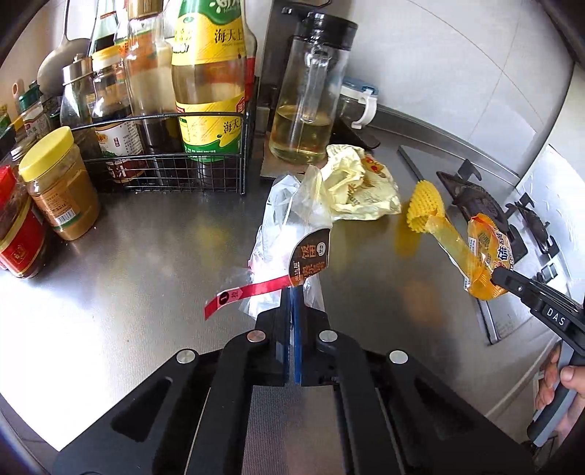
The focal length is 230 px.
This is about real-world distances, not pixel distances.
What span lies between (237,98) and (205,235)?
129 millimetres

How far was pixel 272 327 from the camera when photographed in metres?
0.085

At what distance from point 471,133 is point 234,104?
67.3 centimetres

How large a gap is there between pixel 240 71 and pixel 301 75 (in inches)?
2.87

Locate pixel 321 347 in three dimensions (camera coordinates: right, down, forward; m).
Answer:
(0.010, 0.040, 0.074)

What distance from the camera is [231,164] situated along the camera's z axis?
0.211 m

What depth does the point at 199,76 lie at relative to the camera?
0.135 m

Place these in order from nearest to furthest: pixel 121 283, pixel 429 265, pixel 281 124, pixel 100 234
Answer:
pixel 121 283
pixel 100 234
pixel 429 265
pixel 281 124

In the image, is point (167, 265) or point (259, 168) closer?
point (167, 265)

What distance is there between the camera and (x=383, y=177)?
0.250m

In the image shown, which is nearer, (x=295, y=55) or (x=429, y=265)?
(x=295, y=55)

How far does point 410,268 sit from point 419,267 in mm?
14

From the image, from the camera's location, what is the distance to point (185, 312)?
0.152 meters

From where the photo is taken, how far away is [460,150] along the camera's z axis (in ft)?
1.586

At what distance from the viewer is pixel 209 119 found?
0.166m

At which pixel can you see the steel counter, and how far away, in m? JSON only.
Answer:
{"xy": [121, 256], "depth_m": 0.166}

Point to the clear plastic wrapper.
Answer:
(289,227)

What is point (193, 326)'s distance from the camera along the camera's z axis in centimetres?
14.8

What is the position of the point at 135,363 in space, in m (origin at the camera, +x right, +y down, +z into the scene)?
(-0.117, 0.096, 0.117)
